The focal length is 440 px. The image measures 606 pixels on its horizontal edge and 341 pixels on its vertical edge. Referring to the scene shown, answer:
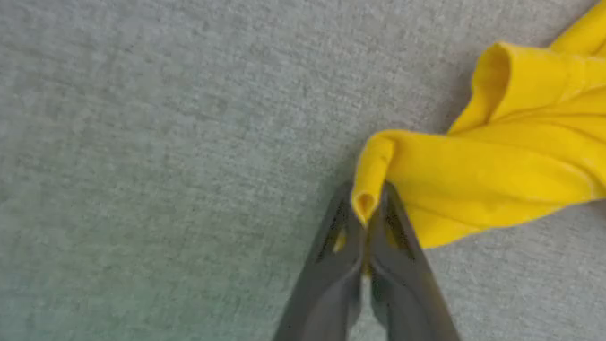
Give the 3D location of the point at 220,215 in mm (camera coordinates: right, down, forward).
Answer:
(-19, 10, 104)

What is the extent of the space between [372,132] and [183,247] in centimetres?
5.2

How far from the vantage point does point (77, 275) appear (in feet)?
0.327

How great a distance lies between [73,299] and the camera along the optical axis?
10.0cm

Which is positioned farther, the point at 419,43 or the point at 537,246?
the point at 537,246

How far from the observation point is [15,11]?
8.7 centimetres

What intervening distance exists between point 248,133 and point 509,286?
89 mm

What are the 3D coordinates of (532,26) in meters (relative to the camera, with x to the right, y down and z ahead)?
(0.061, -0.039, 0.111)

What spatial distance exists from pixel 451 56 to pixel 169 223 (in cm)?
7.8

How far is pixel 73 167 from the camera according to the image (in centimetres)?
9.6

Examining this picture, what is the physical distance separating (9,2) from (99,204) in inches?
1.67

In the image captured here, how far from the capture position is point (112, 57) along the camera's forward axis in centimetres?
9.2

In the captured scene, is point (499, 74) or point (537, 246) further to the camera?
point (537, 246)

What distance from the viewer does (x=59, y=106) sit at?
0.305 ft

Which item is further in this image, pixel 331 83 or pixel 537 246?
pixel 537 246

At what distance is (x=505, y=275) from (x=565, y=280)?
23mm

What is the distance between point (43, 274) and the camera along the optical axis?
0.321 ft

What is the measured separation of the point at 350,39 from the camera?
101 mm

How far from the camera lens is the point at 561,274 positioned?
0.129 m

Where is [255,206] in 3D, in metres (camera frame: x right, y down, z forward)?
(-0.011, 0.008, 0.105)

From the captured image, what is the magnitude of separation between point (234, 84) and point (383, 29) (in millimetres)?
37
